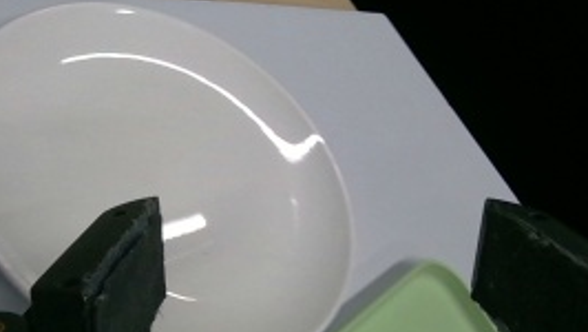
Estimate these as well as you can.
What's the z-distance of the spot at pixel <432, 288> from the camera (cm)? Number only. 32.2
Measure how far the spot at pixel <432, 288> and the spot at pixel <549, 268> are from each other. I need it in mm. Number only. 255
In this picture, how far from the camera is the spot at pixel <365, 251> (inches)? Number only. 12.2
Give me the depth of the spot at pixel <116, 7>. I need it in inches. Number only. 10.2
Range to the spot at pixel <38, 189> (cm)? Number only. 19.6
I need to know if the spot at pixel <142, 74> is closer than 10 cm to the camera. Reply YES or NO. NO
